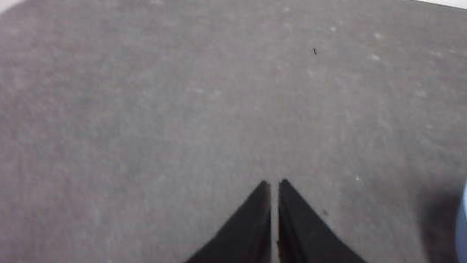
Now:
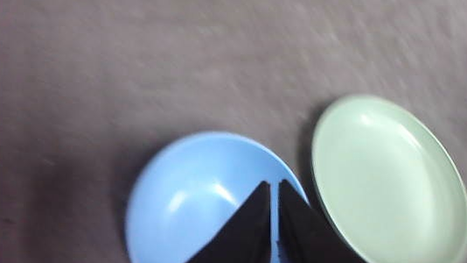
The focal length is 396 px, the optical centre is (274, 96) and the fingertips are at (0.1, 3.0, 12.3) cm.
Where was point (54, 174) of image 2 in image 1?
[363, 188]
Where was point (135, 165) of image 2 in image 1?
[437, 202]
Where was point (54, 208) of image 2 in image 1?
[364, 213]
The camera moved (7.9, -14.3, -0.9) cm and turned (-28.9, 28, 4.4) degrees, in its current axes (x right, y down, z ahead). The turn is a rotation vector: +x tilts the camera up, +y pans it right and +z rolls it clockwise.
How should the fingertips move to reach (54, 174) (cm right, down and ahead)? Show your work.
Match in image 1: (363, 188)
Lens distortion: small
Corrected for the turn = (363, 188) rotated by (28.9, -28, -4.4) degrees = (160, -20)
Disparity in y = -20 - 174 = -194 px
Pixels from centre = -20 - 96 = -116 px
Depth = (focal length × move down - pixels from centre × move ahead) / disparity = (396 × (-14.3) - (-116) × (-0.9)) / (-194) = (-5662.8 - 104.4) / (-194) = -5767.2 / (-194) = 29.7 cm
Right of the camera ≈ -16.4 cm
Down from the camera ≈ 5.7 cm
From the fingertips = (right, down, depth) - fingertips = (-16.4, 5.7, 29.7) - (0.1, 3.0, 12.3) = (-16.5, 2.7, 17.4) cm
Would closing now pinch that exact spot? no
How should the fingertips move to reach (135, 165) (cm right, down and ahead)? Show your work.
Match in image 1: (437, 202)
Lens distortion: small
Corrected for the turn = (437, 202) rotated by (28.9, -28, -4.4) degrees = (231, -11)
Disparity in y = -11 - 165 = -176 px
Pixels from centre = -11 - 96 = -107 px
Depth = (focal length × move down - pixels from centre × move ahead) / disparity = (396 × (-14.3) - (-107) × (-0.9)) / (-176) = (-5662.8 - 96.3) / (-176) = -5759.1 / (-176) = 32.7 cm
Right of the camera = (x - centre x) × depth / focal length = (135 - 274) × 32.7 / 396 = -11.5 cm
Down from the camera = (y - centre y) × depth / focal length = (165 - 96) × 32.7 / 396 = 5.7 cm
From the fingertips = (right, down, depth) - fingertips = (-11.5, 5.7, 32.7) - (0.1, 3.0, 12.3) = (-11.6, 2.7, 20.4) cm
Would closing now pinch that exact spot? no
